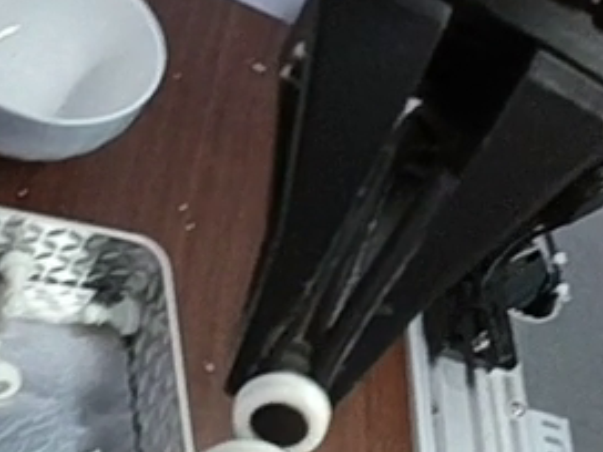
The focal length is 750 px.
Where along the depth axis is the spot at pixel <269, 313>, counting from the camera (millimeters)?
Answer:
124mm
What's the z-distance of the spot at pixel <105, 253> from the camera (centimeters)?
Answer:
29.1cm
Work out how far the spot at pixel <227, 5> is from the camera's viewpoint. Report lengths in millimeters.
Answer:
511mm
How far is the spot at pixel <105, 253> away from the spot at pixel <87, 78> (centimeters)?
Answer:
10.7cm
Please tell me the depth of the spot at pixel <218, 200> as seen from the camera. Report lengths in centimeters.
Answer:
39.9cm
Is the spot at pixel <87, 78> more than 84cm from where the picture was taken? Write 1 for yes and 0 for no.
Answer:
0
